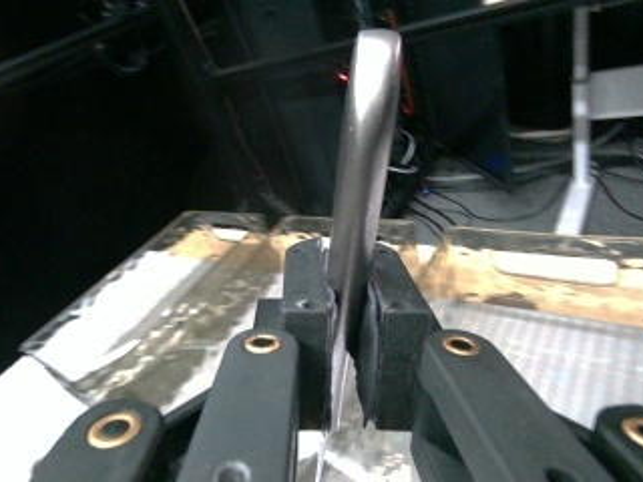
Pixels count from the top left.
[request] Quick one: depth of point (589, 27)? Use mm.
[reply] around 1356 mm
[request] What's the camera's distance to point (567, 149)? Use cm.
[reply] around 170.5 cm
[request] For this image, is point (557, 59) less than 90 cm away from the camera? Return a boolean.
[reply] false
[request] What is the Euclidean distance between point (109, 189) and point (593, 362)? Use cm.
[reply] around 124.5 cm
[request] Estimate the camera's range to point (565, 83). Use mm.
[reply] around 1715 mm
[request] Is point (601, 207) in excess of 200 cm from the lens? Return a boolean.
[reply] false
